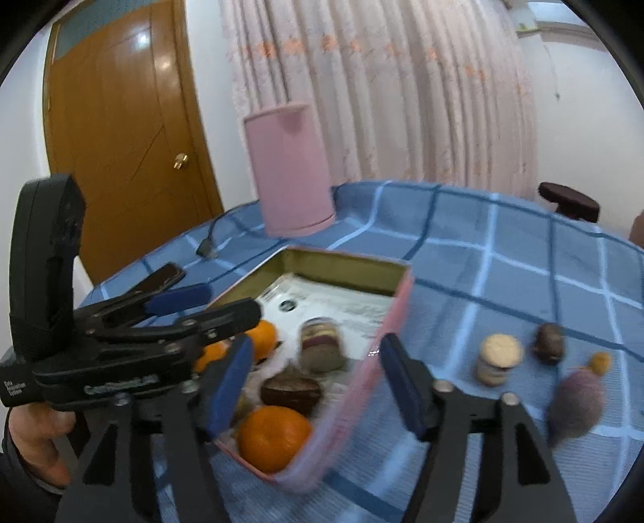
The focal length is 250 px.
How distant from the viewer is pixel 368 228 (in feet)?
1.328

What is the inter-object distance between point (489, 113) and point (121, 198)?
88.79 inches

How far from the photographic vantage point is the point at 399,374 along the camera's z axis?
0.282 ft

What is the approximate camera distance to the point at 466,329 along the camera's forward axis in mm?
187

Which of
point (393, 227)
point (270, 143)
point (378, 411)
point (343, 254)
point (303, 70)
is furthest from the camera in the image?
point (303, 70)

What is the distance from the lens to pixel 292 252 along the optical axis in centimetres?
28.4

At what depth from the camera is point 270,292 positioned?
27.4 cm

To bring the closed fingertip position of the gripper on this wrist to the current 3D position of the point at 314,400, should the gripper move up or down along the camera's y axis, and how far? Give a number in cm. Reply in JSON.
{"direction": "down", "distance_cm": 4.4}

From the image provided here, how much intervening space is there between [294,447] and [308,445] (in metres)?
0.016

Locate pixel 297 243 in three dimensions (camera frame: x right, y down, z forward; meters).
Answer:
(-0.027, -0.051, 0.395)

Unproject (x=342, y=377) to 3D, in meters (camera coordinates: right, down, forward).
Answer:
(0.021, 0.077, 0.175)

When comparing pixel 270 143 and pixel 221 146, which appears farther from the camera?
pixel 221 146

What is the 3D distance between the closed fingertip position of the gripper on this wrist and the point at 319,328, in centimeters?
4.8

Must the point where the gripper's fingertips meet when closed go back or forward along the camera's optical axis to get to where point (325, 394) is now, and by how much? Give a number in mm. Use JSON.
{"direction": "forward", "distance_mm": 36}

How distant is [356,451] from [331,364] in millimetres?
66

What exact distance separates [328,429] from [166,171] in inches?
44.53

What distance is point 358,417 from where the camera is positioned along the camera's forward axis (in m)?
0.142

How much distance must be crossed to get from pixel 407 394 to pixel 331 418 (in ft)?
0.155

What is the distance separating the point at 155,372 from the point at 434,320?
216 mm

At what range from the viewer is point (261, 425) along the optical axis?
11.5 cm

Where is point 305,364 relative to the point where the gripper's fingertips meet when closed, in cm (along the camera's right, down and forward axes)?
(-0.8, 2.8, 4.2)

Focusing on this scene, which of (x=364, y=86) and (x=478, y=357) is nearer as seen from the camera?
(x=478, y=357)

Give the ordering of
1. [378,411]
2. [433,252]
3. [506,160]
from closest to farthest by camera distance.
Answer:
1. [378,411]
2. [433,252]
3. [506,160]

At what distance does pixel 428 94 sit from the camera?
3.117 feet

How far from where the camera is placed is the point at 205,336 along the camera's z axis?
0.108 metres

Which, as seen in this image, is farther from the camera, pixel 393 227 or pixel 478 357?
pixel 393 227

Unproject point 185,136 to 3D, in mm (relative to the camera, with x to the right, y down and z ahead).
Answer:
(-560, -601, 839)
